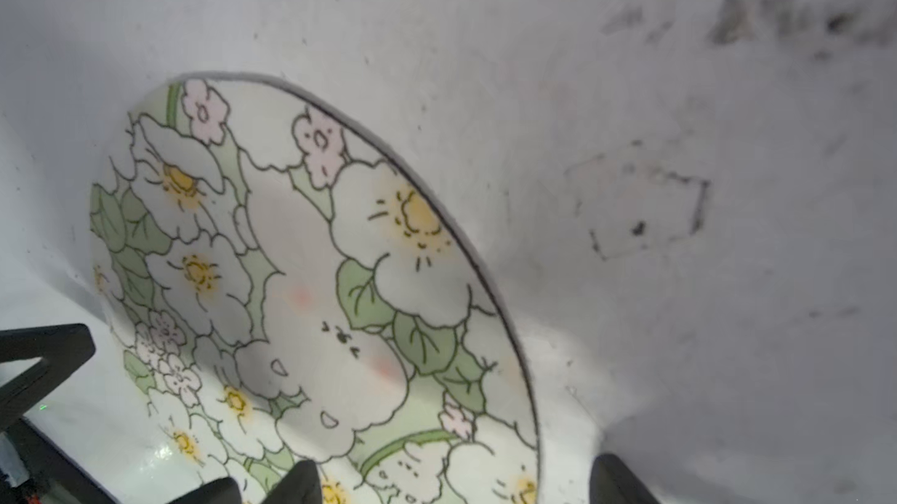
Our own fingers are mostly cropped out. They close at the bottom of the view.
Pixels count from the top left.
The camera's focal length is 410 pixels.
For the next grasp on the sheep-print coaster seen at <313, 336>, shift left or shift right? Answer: For the sheep-print coaster seen at <313, 336>, it's left.
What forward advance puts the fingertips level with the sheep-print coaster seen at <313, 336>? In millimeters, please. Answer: Estimated 39 mm.
